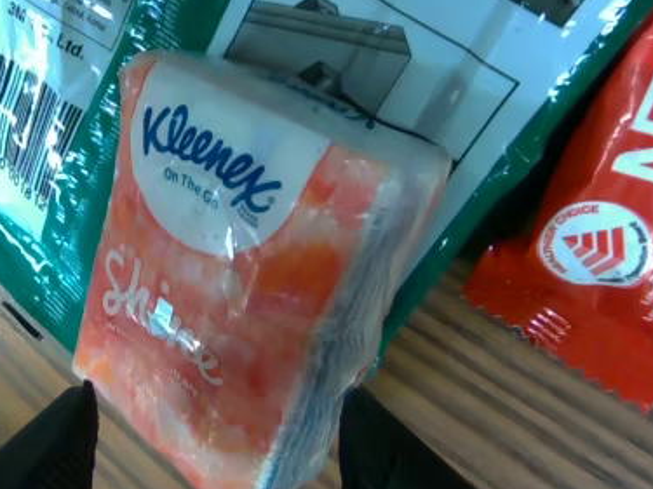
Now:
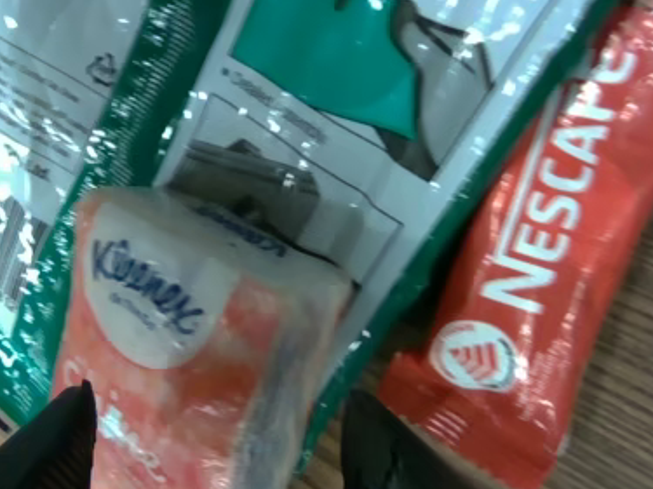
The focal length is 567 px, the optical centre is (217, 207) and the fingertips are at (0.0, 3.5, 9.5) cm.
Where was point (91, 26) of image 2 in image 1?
out of view
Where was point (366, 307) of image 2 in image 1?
[461, 188]
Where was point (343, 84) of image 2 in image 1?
out of view
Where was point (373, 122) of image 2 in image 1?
out of view
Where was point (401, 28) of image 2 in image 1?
out of view
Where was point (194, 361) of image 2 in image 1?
[267, 244]
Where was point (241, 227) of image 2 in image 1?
[318, 95]
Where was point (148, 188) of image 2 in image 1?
[202, 56]
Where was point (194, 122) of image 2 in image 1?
out of view
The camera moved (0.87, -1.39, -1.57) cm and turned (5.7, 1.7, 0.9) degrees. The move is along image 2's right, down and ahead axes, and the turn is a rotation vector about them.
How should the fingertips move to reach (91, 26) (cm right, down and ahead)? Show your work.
In image 1: out of view, so can't triangulate
Estimated depth ~ 13.5 cm
Right of the camera = (x - centre x) * depth / focal length = (91 - 217) * 13.5 / 567 = -3.0 cm
Down from the camera = (y - centre y) * depth / focal length = (26 - 207) * 13.5 / 567 = -4.3 cm
From the fingertips = (right, down, depth) - fingertips = (-3.0, -4.3, 13.5) - (0.0, 3.5, 9.5) = (-3.0, -7.8, 4.0) cm
Would the fingertips close on that exact spot? no
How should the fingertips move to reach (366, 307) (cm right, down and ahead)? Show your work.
In image 1: (461, 188)
Lens distortion: small
With the camera's turn undone = (461, 188) rotated by (-5.7, -1.7, -0.9) degrees = (442, 241)
Disparity in x = 442 - 366 = 76 px
Pixels from centre = 442 - 217 = 225 px
Depth = (focal length * move right - pixels from centre * move ahead) / disparity = (567 * 0.87 - 225 * (-1.57)) / 76 = (493.29 - (-353.25)) / 76 = 846.54 / 76 = 11.1 cm
Right of the camera = (x - centre x) * depth / focal length = (366 - 217) * 11.1 / 567 = 2.9 cm
Down from the camera = (y - centre y) * depth / focal length = (307 - 207) * 11.1 / 567 = 2.0 cm
From the fingertips = (right, down, depth) - fingertips = (2.9, 2.0, 11.1) - (0.0, 3.5, 9.5) = (2.9, -1.5, 1.6) cm
Would the fingertips close on that exact spot? no
